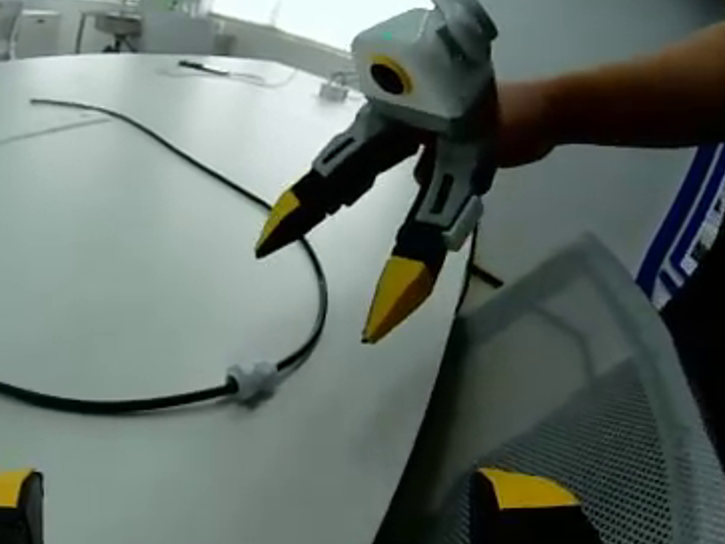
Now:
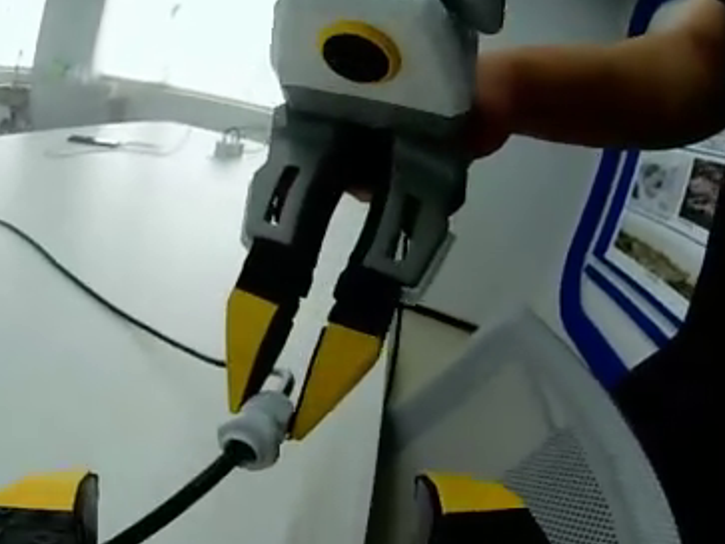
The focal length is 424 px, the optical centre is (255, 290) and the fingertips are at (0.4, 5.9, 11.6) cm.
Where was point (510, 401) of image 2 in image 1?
[574, 319]
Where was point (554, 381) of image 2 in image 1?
[619, 307]
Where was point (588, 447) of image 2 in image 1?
[647, 379]
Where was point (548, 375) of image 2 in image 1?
[613, 300]
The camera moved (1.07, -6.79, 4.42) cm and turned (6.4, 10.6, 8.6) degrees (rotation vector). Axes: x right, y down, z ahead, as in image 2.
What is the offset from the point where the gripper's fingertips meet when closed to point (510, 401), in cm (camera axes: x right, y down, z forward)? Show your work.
Match in image 1: (574, 319)
Lens distortion: too large to triangulate
Estimated depth ≈ 28.0 cm
Right of the camera ≈ 19.9 cm
Down from the camera ≈ 8.6 cm
Offset = (right, down, depth) - fingertips = (19.9, 8.6, 28.0) - (0.4, 5.9, 11.6) = (19.5, 2.7, 16.4) cm
Between the fingers? no
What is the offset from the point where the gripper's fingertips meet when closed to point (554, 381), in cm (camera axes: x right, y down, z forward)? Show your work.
Match in image 1: (619, 307)
Lens distortion: too large to triangulate
Estimated depth ≈ 24.4 cm
Right of the camera ≈ 21.4 cm
Down from the camera ≈ 6.5 cm
Offset = (right, down, depth) - fingertips = (21.4, 6.5, 24.4) - (0.4, 5.9, 11.6) = (21.0, 0.6, 12.8) cm
Between the fingers? no
